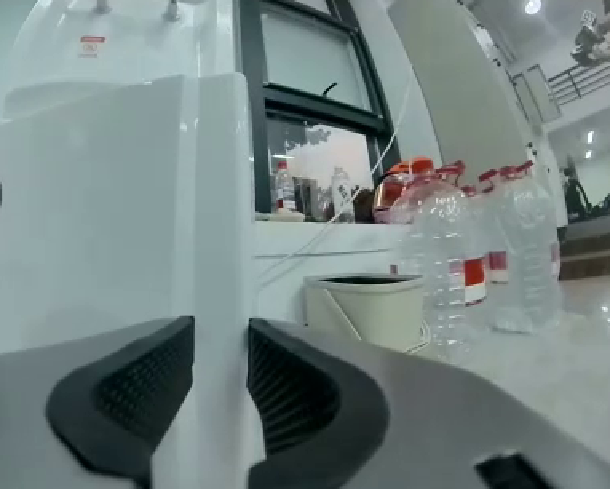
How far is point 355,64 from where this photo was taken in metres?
1.492

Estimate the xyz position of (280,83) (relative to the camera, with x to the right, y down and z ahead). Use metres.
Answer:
(-0.085, -0.831, 1.105)

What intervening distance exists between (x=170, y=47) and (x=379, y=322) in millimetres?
582

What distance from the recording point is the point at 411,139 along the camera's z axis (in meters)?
1.308

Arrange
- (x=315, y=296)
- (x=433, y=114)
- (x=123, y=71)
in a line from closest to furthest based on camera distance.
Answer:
(x=123, y=71), (x=315, y=296), (x=433, y=114)

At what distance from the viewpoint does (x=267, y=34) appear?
1.096 meters

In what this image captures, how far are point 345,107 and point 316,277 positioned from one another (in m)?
1.058

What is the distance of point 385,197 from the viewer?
45.04 inches

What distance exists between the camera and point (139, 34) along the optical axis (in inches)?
8.04

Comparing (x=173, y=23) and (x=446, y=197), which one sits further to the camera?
(x=446, y=197)

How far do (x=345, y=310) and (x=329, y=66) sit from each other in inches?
59.91

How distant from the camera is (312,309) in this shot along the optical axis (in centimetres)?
62.3

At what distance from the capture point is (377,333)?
480 millimetres

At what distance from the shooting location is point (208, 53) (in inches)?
9.75

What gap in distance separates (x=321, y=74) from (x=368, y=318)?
1.421m

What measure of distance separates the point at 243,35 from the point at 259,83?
12.69 inches

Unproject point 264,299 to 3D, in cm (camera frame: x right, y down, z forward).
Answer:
(-10.1, 14.6, 63.2)

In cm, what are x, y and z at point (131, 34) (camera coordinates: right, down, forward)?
(-21.9, -29.3, 19.7)

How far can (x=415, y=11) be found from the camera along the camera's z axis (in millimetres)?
1117

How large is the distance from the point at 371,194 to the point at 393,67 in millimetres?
879

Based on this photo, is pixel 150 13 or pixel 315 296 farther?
pixel 315 296

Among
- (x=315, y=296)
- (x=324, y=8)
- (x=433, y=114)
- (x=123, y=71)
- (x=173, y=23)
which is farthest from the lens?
(x=324, y=8)
